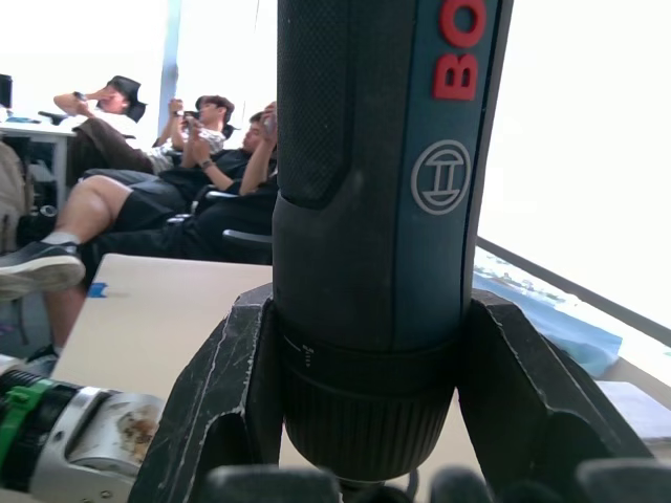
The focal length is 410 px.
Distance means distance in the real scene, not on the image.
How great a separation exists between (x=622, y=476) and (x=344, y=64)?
0.06 meters

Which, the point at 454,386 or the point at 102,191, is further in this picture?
the point at 102,191

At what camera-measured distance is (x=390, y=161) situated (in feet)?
0.20

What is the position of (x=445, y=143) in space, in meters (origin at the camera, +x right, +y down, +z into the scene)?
(0.017, -0.015, 0.062)

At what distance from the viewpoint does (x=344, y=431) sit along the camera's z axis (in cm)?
7.8

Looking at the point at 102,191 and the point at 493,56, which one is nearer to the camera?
the point at 493,56

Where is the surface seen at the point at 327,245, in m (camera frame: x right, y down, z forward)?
(-0.001, 0.000, 0.067)

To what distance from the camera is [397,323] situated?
0.226ft

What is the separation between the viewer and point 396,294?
0.07 metres

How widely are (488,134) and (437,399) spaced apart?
0.05 meters

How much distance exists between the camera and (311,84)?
62 mm

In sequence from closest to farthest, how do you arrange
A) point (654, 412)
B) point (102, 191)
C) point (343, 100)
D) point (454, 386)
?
1. point (343, 100)
2. point (454, 386)
3. point (654, 412)
4. point (102, 191)

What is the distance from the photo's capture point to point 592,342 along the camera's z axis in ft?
2.21

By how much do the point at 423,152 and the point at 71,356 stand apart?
1.473 ft

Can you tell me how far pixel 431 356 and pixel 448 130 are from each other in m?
0.04

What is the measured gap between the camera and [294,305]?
0.07 meters

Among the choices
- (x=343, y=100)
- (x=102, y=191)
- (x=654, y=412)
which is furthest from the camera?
(x=102, y=191)

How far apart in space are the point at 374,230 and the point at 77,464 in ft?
0.77

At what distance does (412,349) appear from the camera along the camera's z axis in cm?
7.2

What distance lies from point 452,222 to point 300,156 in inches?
1.04

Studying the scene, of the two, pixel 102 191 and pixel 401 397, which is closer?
pixel 401 397

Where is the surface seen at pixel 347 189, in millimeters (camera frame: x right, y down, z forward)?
(2, -9, 63)

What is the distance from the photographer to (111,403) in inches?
9.39
